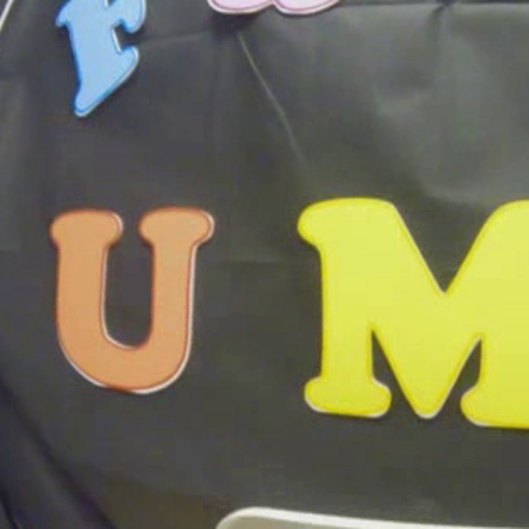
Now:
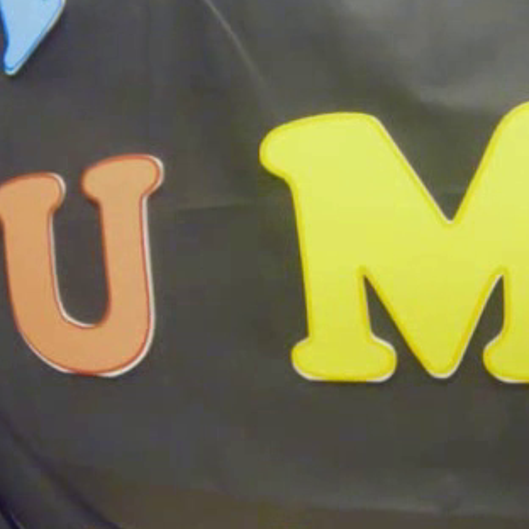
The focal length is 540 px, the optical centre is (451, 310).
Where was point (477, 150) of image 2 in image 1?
[469, 238]
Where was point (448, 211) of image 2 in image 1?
[443, 284]
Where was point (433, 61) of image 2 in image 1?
[442, 162]
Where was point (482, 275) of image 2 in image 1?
[465, 338]
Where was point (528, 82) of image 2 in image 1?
[515, 185]
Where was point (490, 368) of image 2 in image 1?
[466, 413]
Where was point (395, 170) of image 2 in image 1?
[404, 248]
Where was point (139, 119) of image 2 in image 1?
[196, 177]
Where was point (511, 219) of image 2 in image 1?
[491, 295]
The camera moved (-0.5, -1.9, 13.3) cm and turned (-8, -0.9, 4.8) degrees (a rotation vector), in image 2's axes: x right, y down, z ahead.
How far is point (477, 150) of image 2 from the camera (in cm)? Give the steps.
In image 1: (469, 238)
Lens distortion: too large to triangulate
Estimated depth ~ 46.9 cm
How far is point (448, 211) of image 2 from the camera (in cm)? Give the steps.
In image 1: (443, 284)
Lens distortion: too large to triangulate
Estimated depth ~ 48.7 cm
